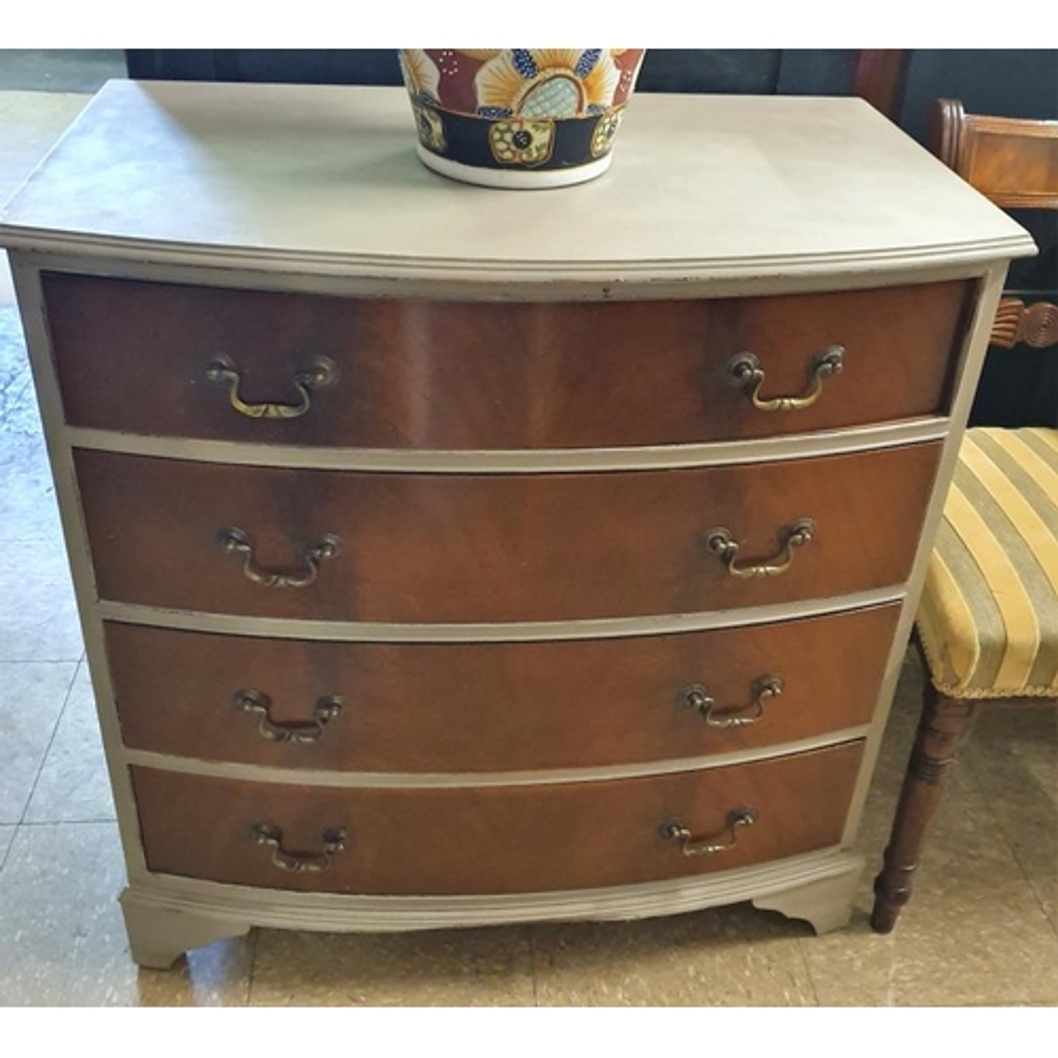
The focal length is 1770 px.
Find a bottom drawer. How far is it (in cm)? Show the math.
Position in the image: (494, 826)
Edge pixels: (144, 838), (843, 813)
Size in the image = √((843 − 144)² + (838 − 813)²) = 699 px
Real size ≈ 70.0 cm
Distance = focal length × real size ÷ size in the image = 1770 × 70.0 ÷ 699 = 177.3 cm
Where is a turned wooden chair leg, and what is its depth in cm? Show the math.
Position in the image: (917, 803)
Edge pixels: (879, 932), (949, 699)
Size in the image = √((949 − 879)² + (932 − 699)²) = 243 px
Real size ≈ 25.2 cm
Distance = focal length × real size ÷ size in the image = 1770 × 25.2 ÷ 243 = 183.6 cm
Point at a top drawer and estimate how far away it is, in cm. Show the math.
Position in the image: (487, 362)
Edge pixels: (56, 356), (944, 362)
Size in the image = √((944 − 56)² + (362 − 356)²) = 888 px
Real size ≈ 75.0 cm
Distance = focal length × real size ÷ size in the image = 1770 × 75.0 ÷ 888 = 149.5 cm
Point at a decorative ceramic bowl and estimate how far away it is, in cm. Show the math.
Position in the image: (519, 111)
Edge pixels: (415, 113), (623, 111)
Size in the image = √((623 − 415)² + (113 − 111)²) = 208 px
Real size ≈ 17.9 cm
Distance = focal length × real size ÷ size in the image = 1770 × 17.9 ÷ 208 = 152.3 cm
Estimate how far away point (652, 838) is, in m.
1.80
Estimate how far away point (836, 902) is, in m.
1.92
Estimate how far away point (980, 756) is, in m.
2.21
